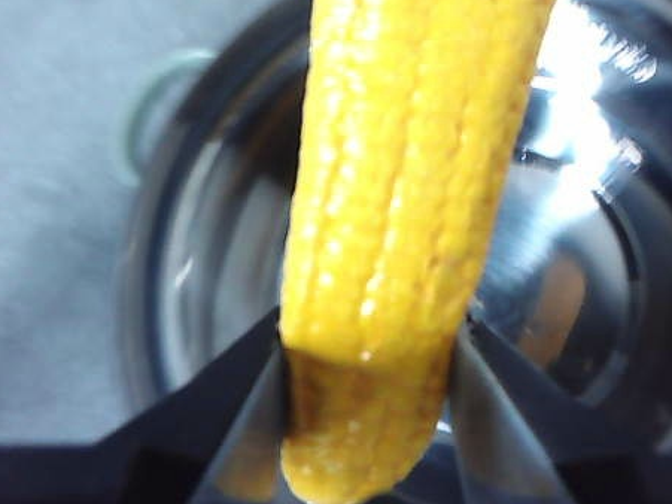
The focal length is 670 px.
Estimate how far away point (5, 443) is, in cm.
40.3
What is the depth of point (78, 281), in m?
0.421
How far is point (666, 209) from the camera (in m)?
0.261
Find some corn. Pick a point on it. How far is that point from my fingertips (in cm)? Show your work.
Where the fingertips would meet: at (377, 322), depth ≈ 13.4 cm
Corn: at (419, 136), depth ≈ 9.6 cm
Forward = object depth - fingertip depth = 9.6 - 13.4 = -3.8 cm
Right of the fingertips ≈ 0.6 cm
Down from the fingertips ≈ -3.4 cm
Distance = √(forward² + right² + down²) = √((-3.8)² + 0.6² + (-3.4)²) = 5.1 cm
